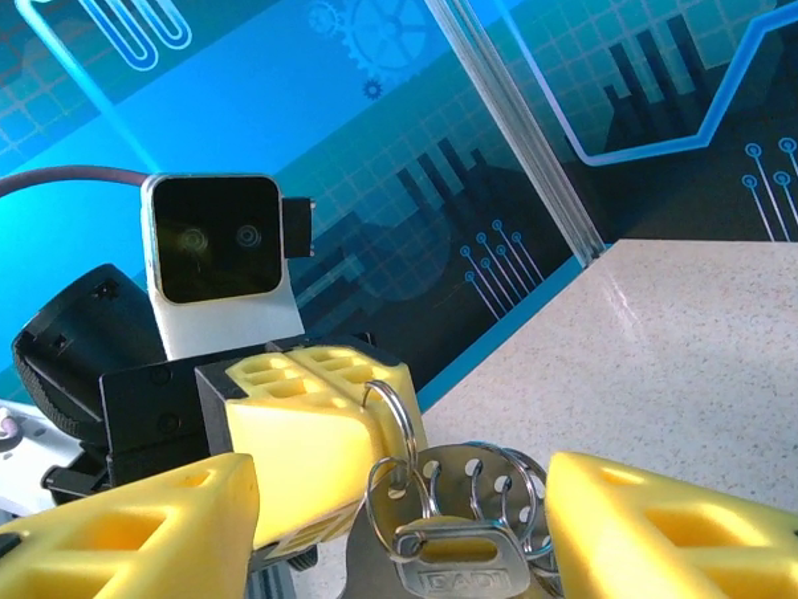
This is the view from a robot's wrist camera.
> Q: in the tool frame, how should the end effector translate to align with the key located at 468,558? Use inches. Use a full sentence.
The alignment correction needed for the key located at 468,558 in the gripper frame is 0.5 inches right and 0.7 inches down.
> What's the distance to the key located at 468,558 from the camera position? Use inches. Use a full sentence.
The key located at 468,558 lies at roughly 3.8 inches from the camera.
